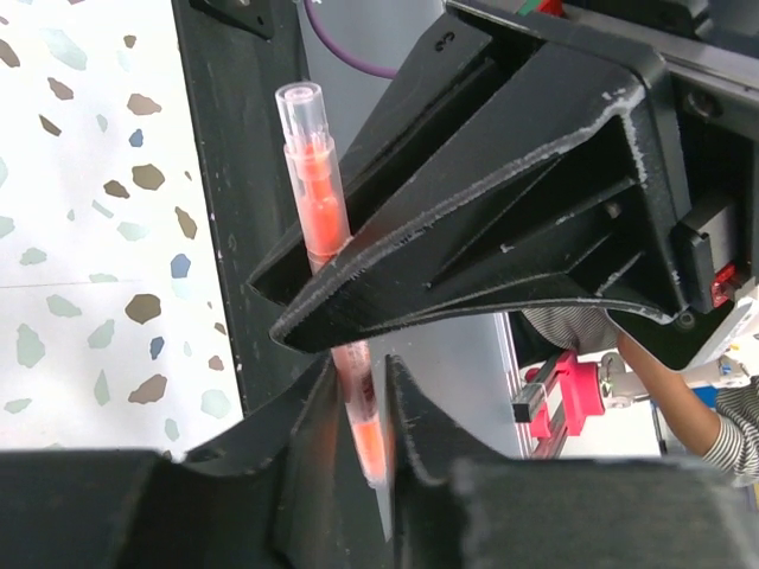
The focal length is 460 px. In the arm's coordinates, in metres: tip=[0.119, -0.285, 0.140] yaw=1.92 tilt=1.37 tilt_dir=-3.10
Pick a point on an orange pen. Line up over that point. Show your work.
Orange pen: pixel (310, 145)
Spot straight below the gripper: (125, 393)
Gap right in the picture ~ -0.072 m (measured in the arm's xy plane; from this camera angle, the point appears right of the landing spot)
Gap up in the picture ~ 0.021 m
Picture right, in the arm's axes = (cos(yaw), sin(yaw)) = (cos(1.92), sin(1.92)) = (-0.342, 0.940)
Picture up, in the arm's axes = (-sin(yaw), cos(yaw)) = (-0.940, -0.342)
Move = gap right * picture right + gap up * picture up = -0.072 * (-0.342, 0.940) + 0.021 * (-0.940, -0.342) = (0.005, -0.075) m
Goal = tip + move = (0.119, -0.285) + (0.005, -0.075) = (0.124, -0.360) m
Distance to move = sqrt(0.005**2 + (-0.075)**2) = 0.075 m
Lined up to begin with (within 0.02 m)? 0.075 >= 0.02, so no
